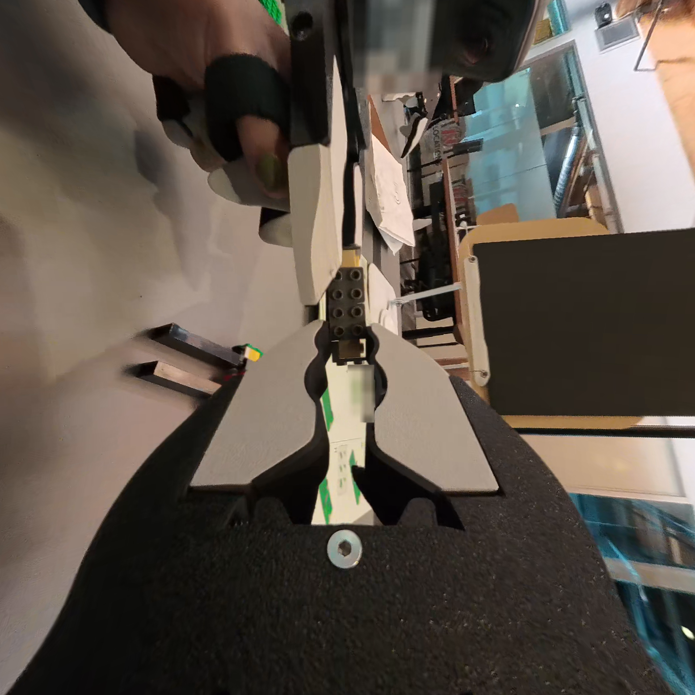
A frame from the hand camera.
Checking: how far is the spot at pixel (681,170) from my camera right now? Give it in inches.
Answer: 123.6
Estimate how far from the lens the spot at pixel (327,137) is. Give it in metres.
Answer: 0.100
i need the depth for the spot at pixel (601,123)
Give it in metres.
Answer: 3.616
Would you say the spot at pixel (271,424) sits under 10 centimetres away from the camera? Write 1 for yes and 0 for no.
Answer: 1
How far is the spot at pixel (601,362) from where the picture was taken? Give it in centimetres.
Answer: 42.7
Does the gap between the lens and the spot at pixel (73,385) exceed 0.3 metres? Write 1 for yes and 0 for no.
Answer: 0
